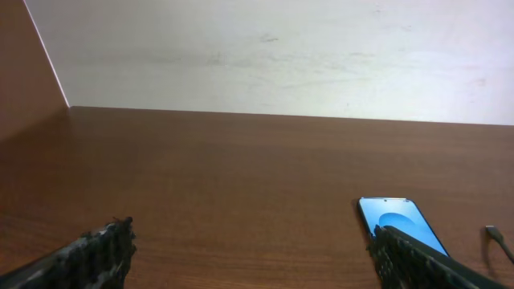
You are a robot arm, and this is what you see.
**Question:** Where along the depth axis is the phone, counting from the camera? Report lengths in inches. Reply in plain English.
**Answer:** The camera is 13.2 in from the phone.

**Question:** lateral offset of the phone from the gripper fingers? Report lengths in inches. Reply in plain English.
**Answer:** My estimate is 7.0 in right.

